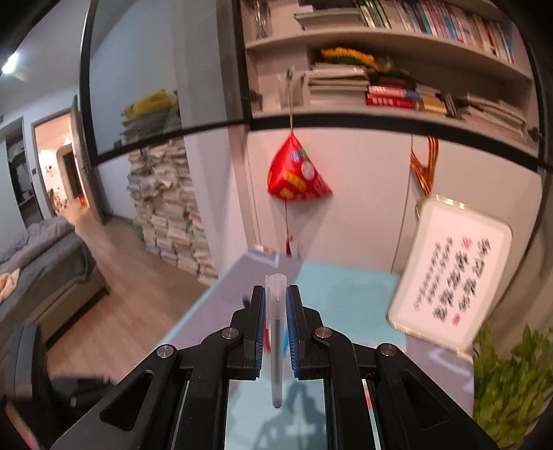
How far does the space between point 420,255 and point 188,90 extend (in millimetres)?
663

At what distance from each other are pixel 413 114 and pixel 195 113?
588 millimetres

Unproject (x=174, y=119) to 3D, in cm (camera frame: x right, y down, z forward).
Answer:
(-24.9, -28.8, 42.6)

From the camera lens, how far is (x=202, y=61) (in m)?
0.452

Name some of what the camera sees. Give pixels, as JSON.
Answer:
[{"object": "clear cap", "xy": [278, 297]}]

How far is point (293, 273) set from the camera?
500mm

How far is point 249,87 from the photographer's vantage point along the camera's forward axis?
1.934ft

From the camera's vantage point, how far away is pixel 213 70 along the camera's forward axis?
0.490m

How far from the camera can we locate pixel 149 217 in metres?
1.345

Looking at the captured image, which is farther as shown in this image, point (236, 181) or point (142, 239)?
point (142, 239)

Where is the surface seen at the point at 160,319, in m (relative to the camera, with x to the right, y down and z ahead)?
(-0.644, 0.467, 1.015)

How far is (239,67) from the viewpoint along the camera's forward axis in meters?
0.531

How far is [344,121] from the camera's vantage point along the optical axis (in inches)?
20.48

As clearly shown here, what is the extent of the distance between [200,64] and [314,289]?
695 mm

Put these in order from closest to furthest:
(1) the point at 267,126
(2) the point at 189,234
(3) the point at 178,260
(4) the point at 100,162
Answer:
(4) the point at 100,162, (1) the point at 267,126, (2) the point at 189,234, (3) the point at 178,260

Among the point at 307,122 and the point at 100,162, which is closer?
the point at 100,162

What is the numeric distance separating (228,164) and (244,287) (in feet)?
1.366

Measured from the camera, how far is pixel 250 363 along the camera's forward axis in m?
0.068
